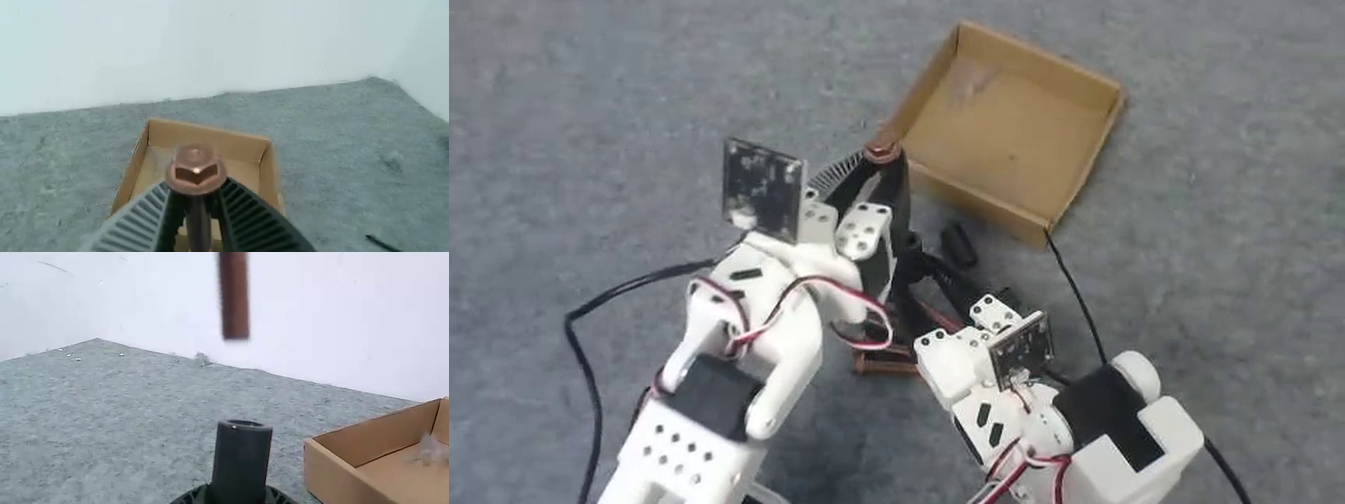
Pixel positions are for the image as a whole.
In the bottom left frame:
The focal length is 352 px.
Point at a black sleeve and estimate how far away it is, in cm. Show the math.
Pixel: (240, 469)
Endpoints: (213, 473), (266, 479)
Size in the image = √((266 − 213)² + (479 − 473)²) = 53 px
Real size ≈ 1.9 cm
Distance = focal length × real size ÷ size in the image = 352 × 1.9 ÷ 53 = 12.6 cm
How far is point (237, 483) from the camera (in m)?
0.120
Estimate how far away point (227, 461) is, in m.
0.120
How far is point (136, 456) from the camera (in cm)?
33.1
